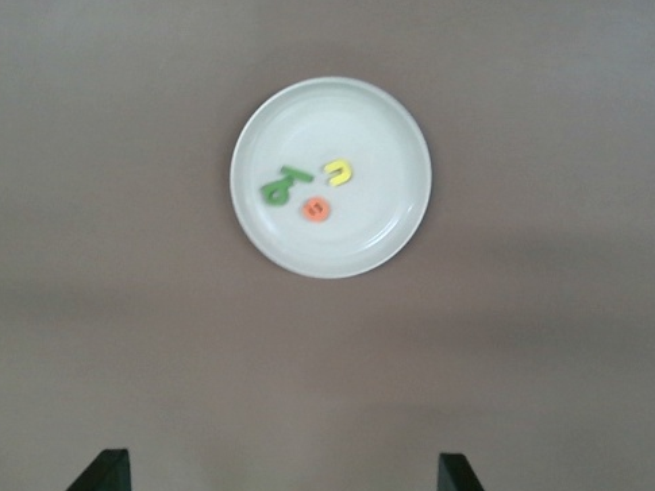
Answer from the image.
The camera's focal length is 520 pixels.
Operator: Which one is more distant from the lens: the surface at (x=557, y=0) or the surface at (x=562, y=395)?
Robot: The surface at (x=562, y=395).
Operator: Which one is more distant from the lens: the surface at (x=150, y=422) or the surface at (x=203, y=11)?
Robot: The surface at (x=150, y=422).
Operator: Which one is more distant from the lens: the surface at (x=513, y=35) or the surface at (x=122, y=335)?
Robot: The surface at (x=122, y=335).
